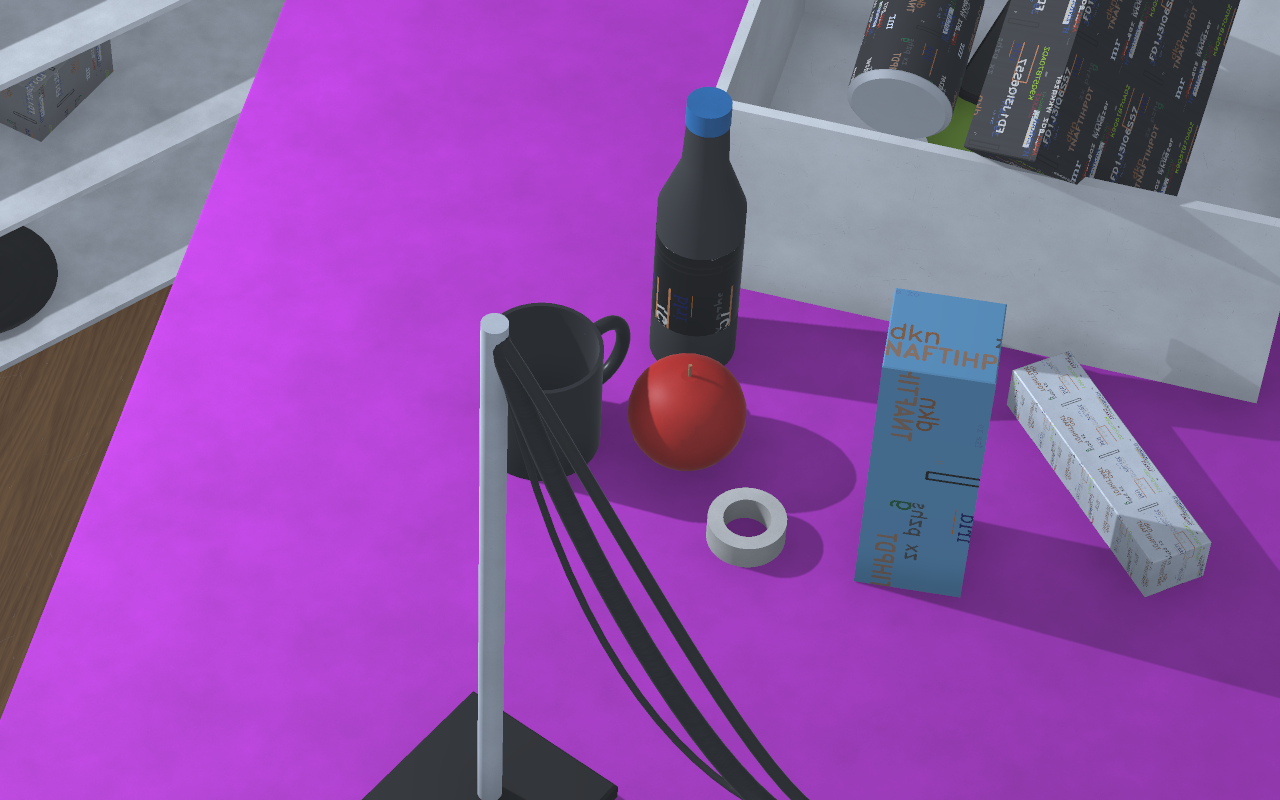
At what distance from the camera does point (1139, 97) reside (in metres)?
2.393

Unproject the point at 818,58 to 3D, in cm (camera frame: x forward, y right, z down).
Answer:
(267.8, 13.4, -25.6)

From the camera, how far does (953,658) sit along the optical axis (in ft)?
7.580

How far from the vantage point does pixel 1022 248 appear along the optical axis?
2419 millimetres

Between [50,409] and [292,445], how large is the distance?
1165 millimetres

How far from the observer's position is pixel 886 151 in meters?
2.388

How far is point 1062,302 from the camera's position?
96.33 inches

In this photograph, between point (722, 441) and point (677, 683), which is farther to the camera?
point (722, 441)

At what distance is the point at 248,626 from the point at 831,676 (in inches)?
14.85

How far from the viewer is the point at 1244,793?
2.248m

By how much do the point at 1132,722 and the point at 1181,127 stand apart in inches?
16.73

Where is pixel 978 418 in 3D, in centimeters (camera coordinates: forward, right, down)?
(221.1, 21.0, 1.1)

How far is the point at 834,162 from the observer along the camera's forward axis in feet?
7.900

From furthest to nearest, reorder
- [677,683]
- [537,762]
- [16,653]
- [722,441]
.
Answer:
[16,653], [722,441], [537,762], [677,683]

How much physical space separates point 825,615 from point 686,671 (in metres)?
0.103

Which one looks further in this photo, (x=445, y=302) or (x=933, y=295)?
(x=445, y=302)

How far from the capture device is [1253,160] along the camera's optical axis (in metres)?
2.623

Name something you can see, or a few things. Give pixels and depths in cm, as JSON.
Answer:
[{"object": "bottle", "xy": [699, 239], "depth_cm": 236.5}]
